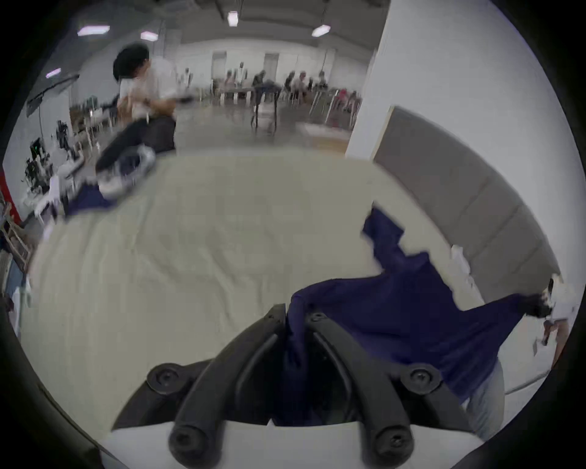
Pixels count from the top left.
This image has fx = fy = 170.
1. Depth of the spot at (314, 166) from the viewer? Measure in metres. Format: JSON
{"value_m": 0.745}
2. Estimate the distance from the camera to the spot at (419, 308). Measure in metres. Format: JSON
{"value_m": 0.349}
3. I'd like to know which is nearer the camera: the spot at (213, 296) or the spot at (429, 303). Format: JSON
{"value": "spot at (213, 296)"}
